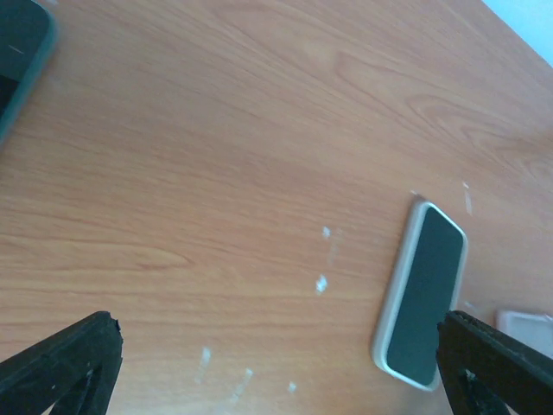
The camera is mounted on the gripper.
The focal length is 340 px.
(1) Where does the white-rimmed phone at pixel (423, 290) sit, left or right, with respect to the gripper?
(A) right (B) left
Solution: A
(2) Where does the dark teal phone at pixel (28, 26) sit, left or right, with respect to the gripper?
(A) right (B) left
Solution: B
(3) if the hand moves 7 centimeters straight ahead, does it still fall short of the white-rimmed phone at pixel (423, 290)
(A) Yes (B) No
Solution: A
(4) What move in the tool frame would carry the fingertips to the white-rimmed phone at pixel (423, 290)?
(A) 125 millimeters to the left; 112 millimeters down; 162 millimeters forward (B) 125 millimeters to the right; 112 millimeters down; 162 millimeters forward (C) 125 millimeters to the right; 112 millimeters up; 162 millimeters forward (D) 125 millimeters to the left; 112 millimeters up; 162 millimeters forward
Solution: B
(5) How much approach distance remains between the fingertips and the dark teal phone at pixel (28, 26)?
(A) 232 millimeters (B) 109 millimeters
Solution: B
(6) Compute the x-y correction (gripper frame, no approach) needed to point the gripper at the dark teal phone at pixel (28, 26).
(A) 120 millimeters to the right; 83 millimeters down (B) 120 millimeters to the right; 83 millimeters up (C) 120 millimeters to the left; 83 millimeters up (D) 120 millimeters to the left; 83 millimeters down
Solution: C
